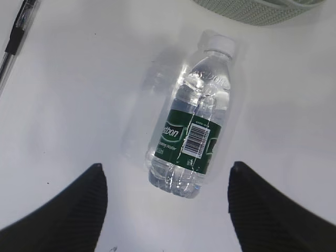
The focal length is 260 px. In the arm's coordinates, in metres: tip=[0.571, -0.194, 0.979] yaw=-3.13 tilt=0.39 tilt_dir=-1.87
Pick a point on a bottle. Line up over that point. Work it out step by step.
Bottle: at (191, 136)
Going straight down, the gripper lands at: (144, 128)
Gap right in the picture ≈ 0.043 m
Gap up in the picture ≈ -0.003 m
Picture right, in the arm's axes = (cos(yaw), sin(yaw)) = (cos(-3.13), sin(-3.13)) = (-1.000, -0.012)
Picture up, in the arm's axes = (-sin(yaw), cos(yaw)) = (0.012, -1.000)
Move = gap right × picture right + gap up × picture up = 0.043 × (-1.000, -0.012) + (-0.003) × (0.012, -1.000) = (-0.043, 0.002) m
Goal = tip + move = (0.571, -0.194) + (-0.043, 0.002) = (0.528, -0.192) m
Length of the move = √((-0.043)² + 0.002²) = 0.043 m
Lined up to begin with (within 0.02 m)? 0.043 ≥ 0.02, so no
